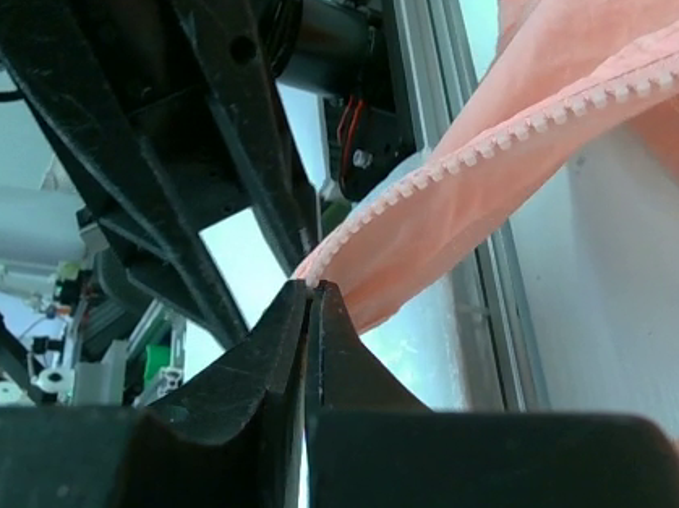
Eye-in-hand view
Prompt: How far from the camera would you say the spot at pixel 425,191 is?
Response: Approximately 14.8 centimeters

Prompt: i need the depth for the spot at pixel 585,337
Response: Approximately 24.1 centimeters

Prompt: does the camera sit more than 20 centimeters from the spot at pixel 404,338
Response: Yep

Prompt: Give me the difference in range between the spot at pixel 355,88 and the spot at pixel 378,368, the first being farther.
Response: Approximately 32.4 centimeters

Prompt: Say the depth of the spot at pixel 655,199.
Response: Approximately 22.1 centimeters

